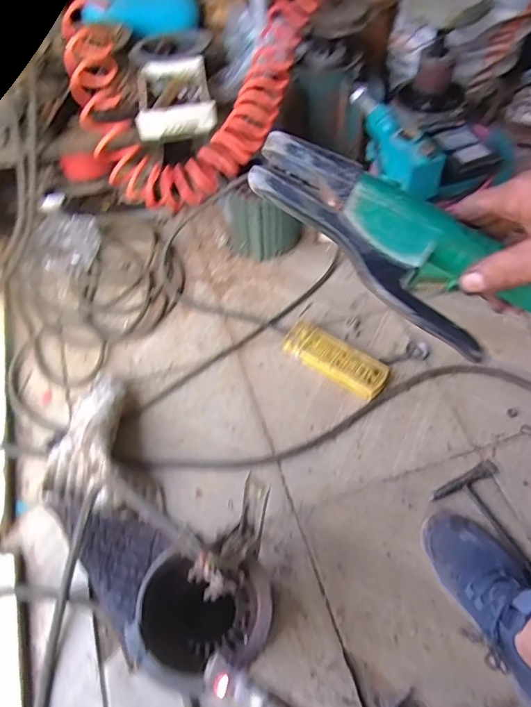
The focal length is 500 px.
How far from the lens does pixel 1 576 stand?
26.45 inches

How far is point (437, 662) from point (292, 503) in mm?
264

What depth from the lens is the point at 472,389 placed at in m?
0.82

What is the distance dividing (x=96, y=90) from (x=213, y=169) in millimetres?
270

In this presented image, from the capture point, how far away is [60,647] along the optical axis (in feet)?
2.10

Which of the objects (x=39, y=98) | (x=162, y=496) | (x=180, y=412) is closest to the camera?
(x=162, y=496)

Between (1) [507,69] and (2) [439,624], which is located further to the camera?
(1) [507,69]

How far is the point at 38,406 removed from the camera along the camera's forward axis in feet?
2.72

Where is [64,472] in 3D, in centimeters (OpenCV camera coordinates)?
(-29.4, 17.4, 72.5)

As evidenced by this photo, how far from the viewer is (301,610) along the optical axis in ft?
2.15

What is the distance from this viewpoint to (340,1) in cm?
98.4

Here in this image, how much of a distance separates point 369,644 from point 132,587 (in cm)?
31.2

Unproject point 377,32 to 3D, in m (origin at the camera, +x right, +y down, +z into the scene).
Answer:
(0.255, -0.730, 1.129)

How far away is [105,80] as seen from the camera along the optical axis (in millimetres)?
888

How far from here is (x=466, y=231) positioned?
0.33 metres

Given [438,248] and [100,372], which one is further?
[100,372]

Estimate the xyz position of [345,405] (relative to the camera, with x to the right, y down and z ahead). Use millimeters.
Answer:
(131, 86, 810)

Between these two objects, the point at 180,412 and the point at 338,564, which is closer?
the point at 338,564

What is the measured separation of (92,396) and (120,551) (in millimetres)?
239

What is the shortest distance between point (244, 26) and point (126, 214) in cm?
44.9

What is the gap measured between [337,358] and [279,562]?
328mm

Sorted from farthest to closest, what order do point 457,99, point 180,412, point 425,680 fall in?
point 457,99, point 180,412, point 425,680

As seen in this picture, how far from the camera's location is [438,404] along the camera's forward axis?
81.0 centimetres
